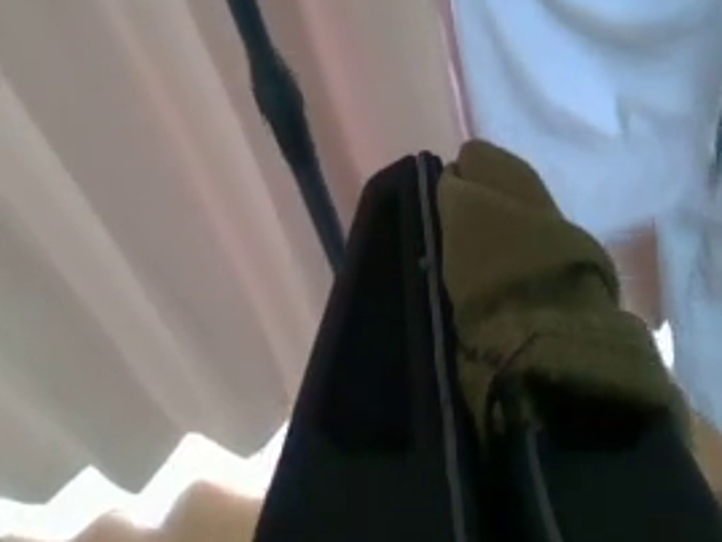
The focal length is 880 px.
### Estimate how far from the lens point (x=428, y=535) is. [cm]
7.8 cm

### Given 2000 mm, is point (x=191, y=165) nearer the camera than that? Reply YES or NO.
YES

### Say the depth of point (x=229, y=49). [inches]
31.6 in

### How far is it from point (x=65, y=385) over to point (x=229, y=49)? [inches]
22.9 in

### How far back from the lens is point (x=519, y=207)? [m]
0.108 m

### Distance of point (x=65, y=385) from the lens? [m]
1.182 m

